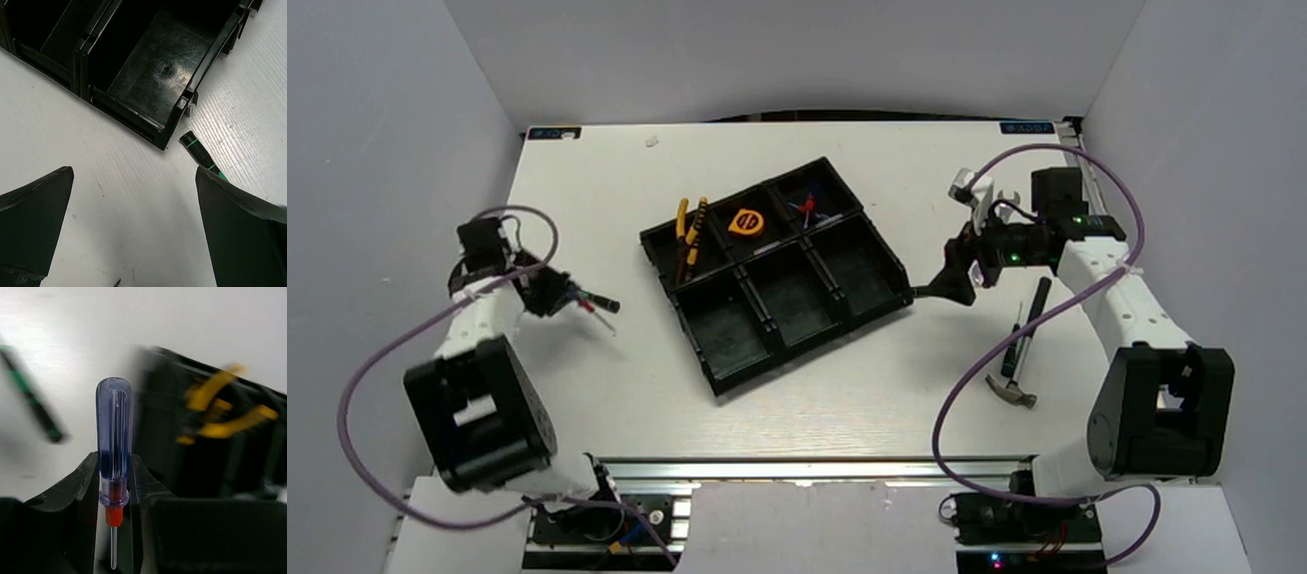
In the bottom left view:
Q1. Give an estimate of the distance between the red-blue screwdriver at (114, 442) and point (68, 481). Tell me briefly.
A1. 3.8 centimeters

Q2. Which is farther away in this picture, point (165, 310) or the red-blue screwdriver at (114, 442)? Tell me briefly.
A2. The farther one is point (165, 310).

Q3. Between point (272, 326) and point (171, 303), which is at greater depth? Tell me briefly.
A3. point (272, 326)

